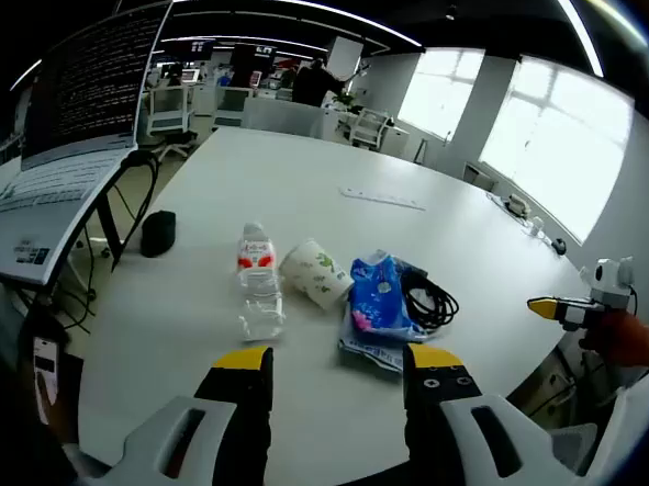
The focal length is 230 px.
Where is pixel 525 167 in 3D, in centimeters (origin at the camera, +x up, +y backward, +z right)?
(89.5, -181.0, 228.6)

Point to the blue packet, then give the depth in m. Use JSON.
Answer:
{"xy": [378, 297], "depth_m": 0.308}

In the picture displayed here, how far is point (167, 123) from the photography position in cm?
192.3

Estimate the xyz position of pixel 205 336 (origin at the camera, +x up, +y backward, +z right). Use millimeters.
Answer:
(-104, -223, -135)

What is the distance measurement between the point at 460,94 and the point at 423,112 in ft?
2.96

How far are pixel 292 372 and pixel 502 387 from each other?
323mm

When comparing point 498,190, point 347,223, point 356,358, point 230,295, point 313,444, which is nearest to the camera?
point 313,444

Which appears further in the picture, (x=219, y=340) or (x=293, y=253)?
(x=293, y=253)

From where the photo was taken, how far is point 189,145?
7.994 feet

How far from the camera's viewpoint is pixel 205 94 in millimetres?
2956

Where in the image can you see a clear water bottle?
(258, 282)

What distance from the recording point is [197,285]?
0.891 feet

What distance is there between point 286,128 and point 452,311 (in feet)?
3.52

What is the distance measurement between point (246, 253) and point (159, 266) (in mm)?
147

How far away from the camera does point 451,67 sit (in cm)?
270.2

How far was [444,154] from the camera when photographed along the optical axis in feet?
9.95

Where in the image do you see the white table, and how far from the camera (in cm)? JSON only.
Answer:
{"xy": [442, 216], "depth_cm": 68.7}

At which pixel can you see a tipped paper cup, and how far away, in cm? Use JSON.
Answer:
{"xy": [316, 274], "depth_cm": 27.1}

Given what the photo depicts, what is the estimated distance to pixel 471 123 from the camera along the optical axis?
2503mm

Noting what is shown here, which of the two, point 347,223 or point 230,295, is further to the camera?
point 347,223

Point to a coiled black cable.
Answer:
[432, 302]

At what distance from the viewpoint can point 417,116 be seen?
11.813 ft
